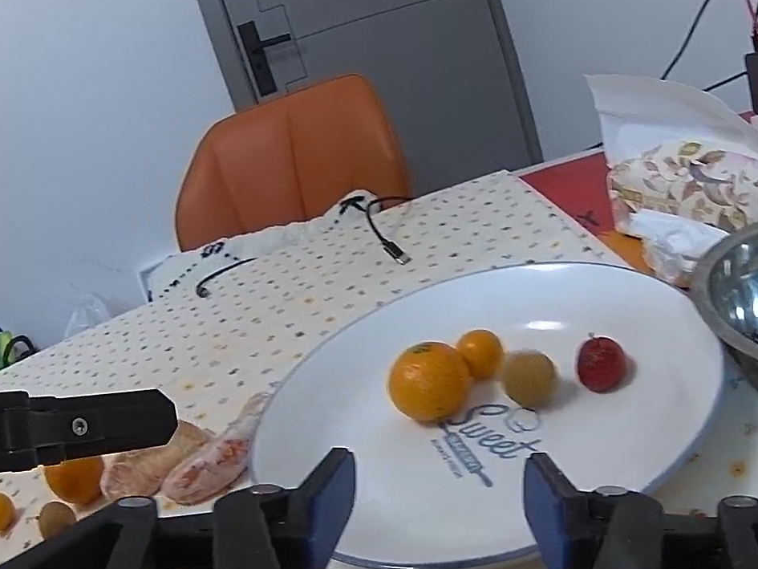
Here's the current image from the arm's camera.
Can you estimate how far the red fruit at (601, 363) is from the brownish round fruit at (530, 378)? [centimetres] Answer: 3.3 centimetres or so.
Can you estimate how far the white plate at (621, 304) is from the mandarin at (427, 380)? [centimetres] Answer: 10.2 centimetres or so.
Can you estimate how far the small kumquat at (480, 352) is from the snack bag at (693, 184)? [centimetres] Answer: 18.3 centimetres or so.
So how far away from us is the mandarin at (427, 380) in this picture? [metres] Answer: Around 0.275 metres.
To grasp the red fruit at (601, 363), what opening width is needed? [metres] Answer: Probably around 0.027 metres.
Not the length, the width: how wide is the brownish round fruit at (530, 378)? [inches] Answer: About 1.1 inches, judging by the image.
